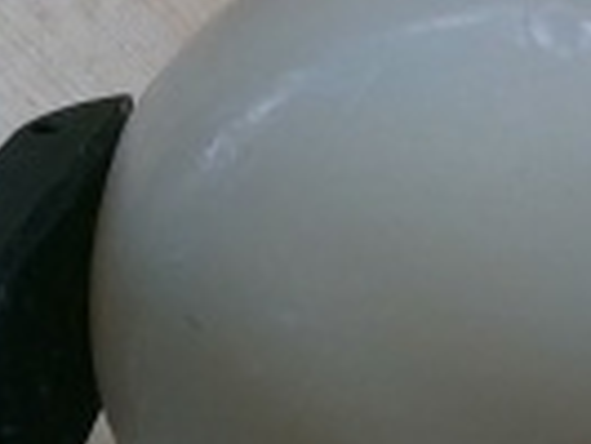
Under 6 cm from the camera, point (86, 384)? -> No.
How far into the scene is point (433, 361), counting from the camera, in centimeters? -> 7.6 cm.
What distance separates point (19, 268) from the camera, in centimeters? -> 7.1 cm.
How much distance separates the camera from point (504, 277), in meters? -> 0.073 m.
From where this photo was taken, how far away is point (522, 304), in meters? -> 0.073 m.
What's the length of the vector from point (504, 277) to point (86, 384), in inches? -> 1.4 in.
